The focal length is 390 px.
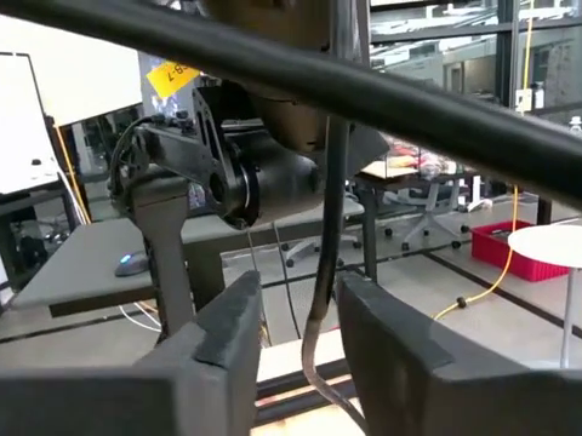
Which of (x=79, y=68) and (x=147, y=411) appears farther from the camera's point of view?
(x=79, y=68)

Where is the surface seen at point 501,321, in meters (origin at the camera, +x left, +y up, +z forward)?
(-1.106, -0.548, 2.130)

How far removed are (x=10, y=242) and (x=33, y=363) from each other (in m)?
1.132

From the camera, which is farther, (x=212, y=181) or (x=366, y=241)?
(x=366, y=241)

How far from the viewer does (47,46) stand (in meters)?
2.632

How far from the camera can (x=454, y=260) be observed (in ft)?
9.532

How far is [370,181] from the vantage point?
223.4cm

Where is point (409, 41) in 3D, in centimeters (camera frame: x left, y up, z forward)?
(-109.8, 164.9, 372.7)

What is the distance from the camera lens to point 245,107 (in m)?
0.217

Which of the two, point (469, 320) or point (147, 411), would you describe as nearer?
point (147, 411)

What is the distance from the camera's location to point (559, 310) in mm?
2178

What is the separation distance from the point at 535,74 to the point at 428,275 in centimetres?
252.0

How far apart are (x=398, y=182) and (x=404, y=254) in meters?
1.150

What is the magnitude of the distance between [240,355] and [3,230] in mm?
3350

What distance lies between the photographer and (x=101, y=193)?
3.096 metres

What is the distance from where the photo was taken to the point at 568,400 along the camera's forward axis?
38 millimetres

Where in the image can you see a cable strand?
(321, 279)

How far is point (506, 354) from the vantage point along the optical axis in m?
1.881
